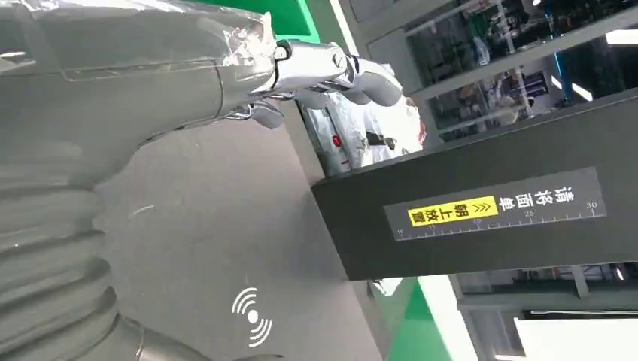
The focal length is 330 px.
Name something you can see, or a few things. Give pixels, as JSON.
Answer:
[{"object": "post", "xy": [481, 218]}]

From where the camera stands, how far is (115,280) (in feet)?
0.673

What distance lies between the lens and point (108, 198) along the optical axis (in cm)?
21.3
